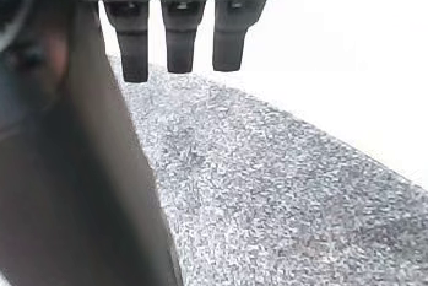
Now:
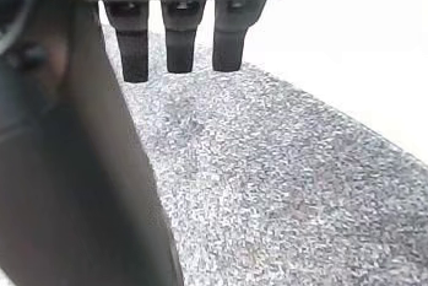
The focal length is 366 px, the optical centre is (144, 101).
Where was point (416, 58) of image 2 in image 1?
[416, 87]
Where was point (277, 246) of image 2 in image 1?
out of view
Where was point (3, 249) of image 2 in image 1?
on the gripper
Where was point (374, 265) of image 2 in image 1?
out of view
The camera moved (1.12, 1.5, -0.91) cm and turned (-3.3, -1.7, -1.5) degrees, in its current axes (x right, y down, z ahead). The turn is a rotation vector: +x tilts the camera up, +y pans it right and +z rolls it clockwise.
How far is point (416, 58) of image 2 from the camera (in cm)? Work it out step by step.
Match in image 1: (416, 87)
Lens distortion: small
Corrected for the turn = (416, 87) rotated by (3.3, 1.7, 1.5) degrees = (435, 73)
Parallax in x = 435 - 416 = 19 px
Pixels from centre = 435 - 144 = 291 px
Depth = (focal length * move right - pixels from centre * move ahead) / parallax = (366 * 1.12 - 291 * (-0.91)) / 19 = (409.92 - (-264.81)) / 19 = 674.73 / 19 = 35.5 cm
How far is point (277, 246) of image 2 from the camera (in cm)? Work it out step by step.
Match in image 1: out of view, so can't triangulate
Depth: about 35.0 cm
